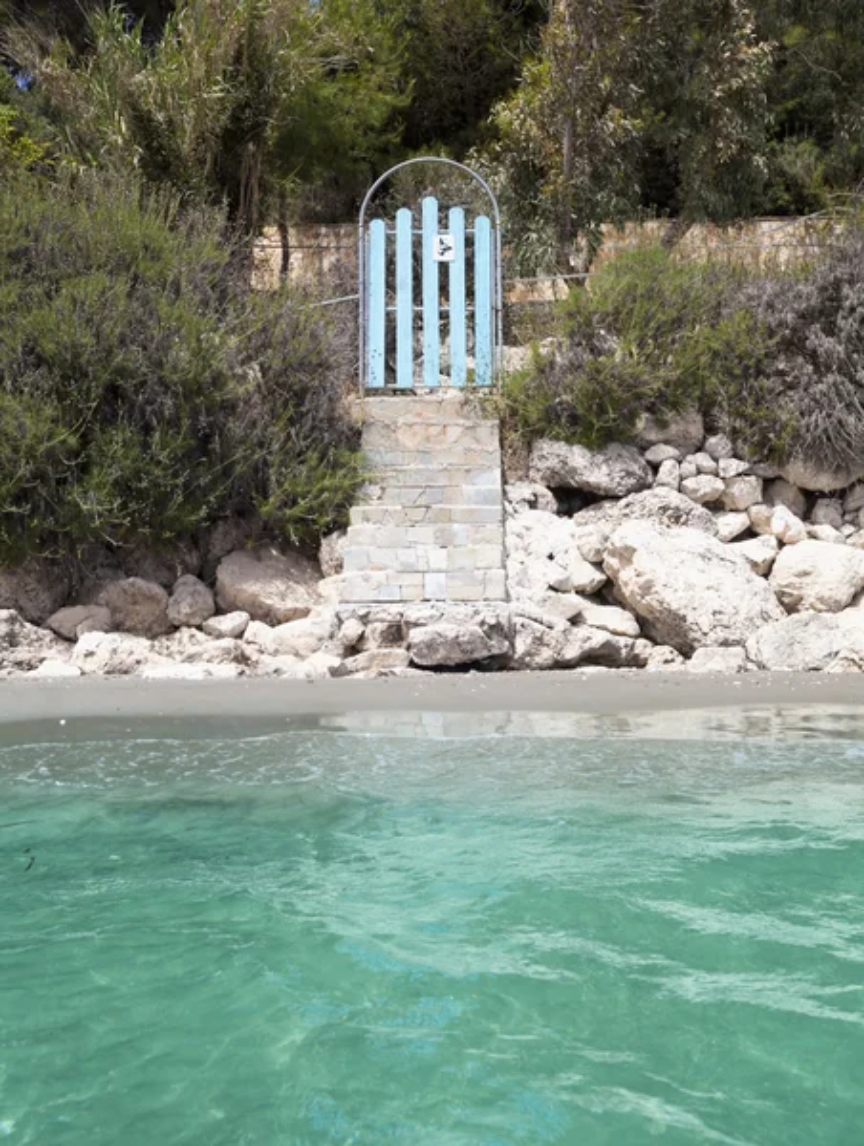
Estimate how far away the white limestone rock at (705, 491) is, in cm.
936.7
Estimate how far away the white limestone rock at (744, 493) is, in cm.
938.3
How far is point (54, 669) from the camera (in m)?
7.441
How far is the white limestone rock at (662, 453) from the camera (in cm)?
957.8
